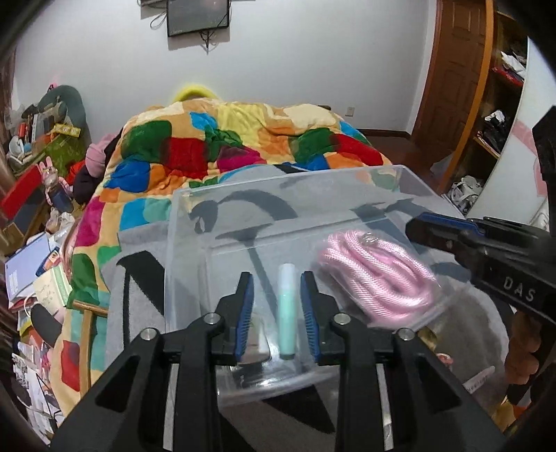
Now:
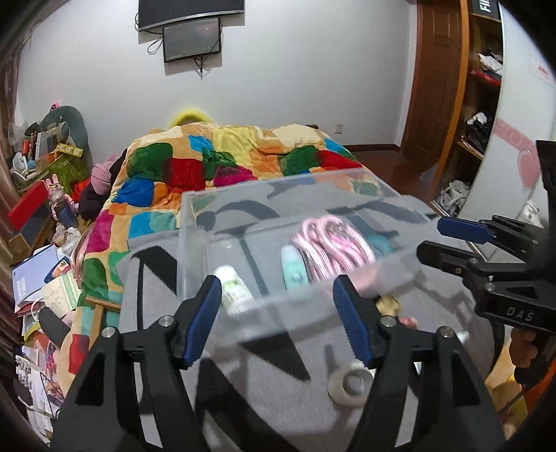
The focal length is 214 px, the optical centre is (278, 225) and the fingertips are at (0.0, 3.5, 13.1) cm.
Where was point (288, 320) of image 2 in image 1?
[315, 370]
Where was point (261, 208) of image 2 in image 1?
[272, 200]
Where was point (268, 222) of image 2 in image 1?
[284, 224]
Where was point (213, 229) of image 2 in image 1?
[214, 228]
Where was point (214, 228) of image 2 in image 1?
[215, 225]
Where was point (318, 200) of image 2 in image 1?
[338, 195]
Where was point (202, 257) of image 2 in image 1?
[200, 271]
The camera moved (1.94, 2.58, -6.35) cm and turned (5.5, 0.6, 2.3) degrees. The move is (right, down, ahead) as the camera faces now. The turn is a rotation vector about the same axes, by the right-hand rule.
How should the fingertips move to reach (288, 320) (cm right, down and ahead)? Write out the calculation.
In image 1: (315, 370)
Lens distortion: too large to triangulate
Depth by eye ≈ 16.9 cm
Right of the camera ≈ 0.9 cm
Down from the camera ≈ 8.1 cm
Offset = (right, down, depth) − fingertips = (0.9, 8.1, 16.9) − (0.0, 3.5, 13.1) = (0.9, 4.6, 3.8) cm
If I closed now, would that point be between the fingertips? no
